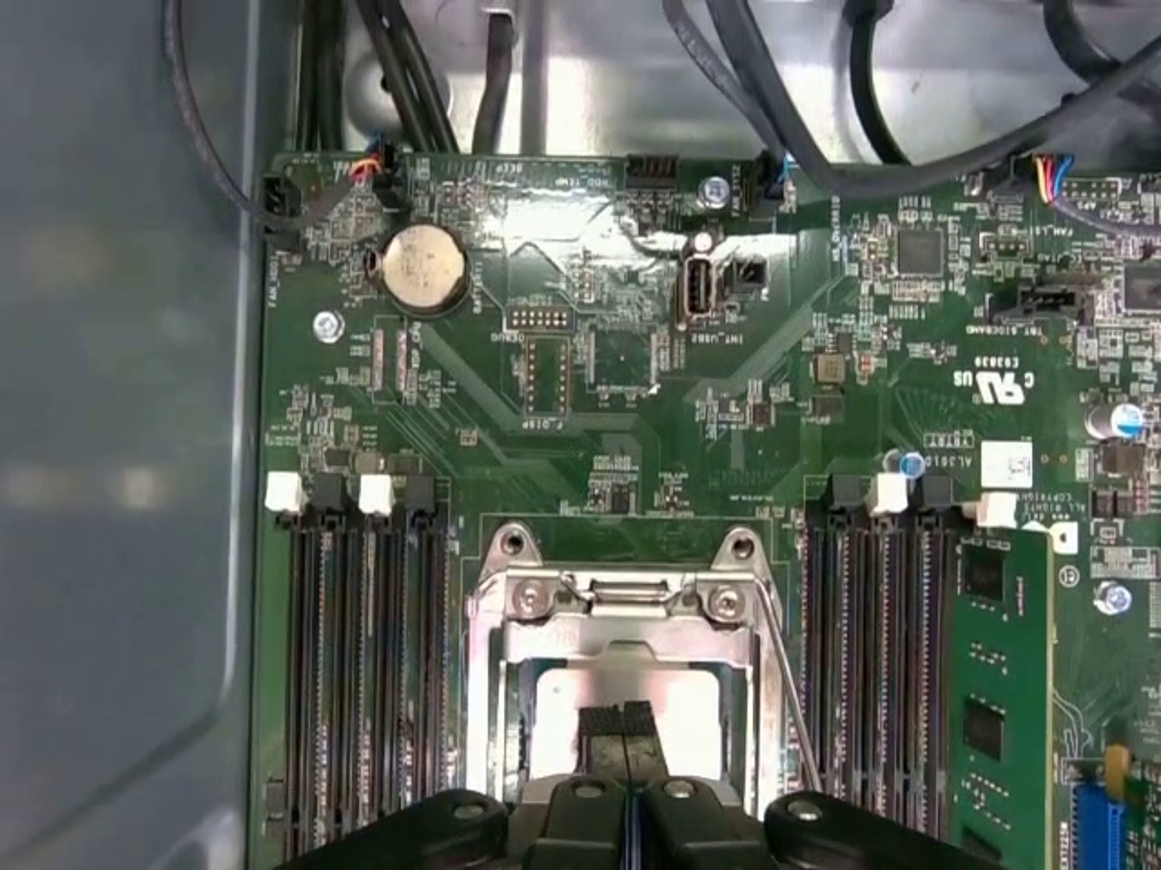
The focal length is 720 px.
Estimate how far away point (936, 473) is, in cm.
16.3
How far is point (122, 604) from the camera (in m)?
0.127
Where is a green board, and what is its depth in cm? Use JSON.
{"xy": [586, 412], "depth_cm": 17.7}
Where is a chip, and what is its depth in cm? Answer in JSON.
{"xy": [982, 720], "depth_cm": 15.8}
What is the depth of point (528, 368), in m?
0.177
